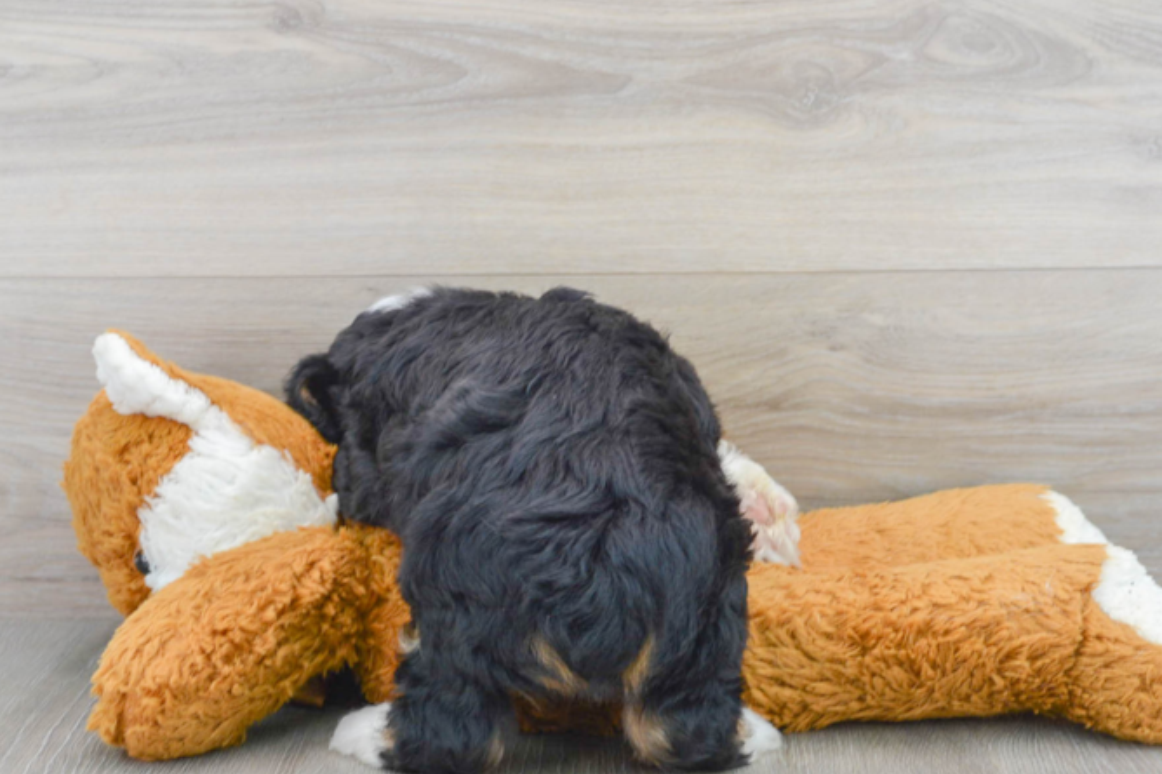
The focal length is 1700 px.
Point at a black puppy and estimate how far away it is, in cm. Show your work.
Position in the image: (543, 526)
Edge pixels: (404, 296), (696, 769)
Apparent size = sqrt((696 - 404)^2 + (769 - 296)^2) = 556 px
True size: about 24.5 cm
Depth = focal length * true size / apparent size = 1700 * 24.5 / 556 = 74.9 cm
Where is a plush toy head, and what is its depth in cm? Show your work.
Position in the image: (183, 470)
Edge pixels: (65, 480), (329, 463)
Apparent size = sqrt((329 - 65)^2 + (480 - 463)^2) = 265 px
True size: about 13.1 cm
Depth = focal length * true size / apparent size = 1700 * 13.1 / 265 = 84.0 cm
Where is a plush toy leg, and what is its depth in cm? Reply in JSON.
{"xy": [988, 646], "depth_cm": 80.4}
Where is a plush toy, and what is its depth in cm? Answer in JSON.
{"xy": [813, 646], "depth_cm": 81.3}
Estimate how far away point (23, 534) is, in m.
1.010
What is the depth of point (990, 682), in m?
0.812
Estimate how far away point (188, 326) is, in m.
0.968
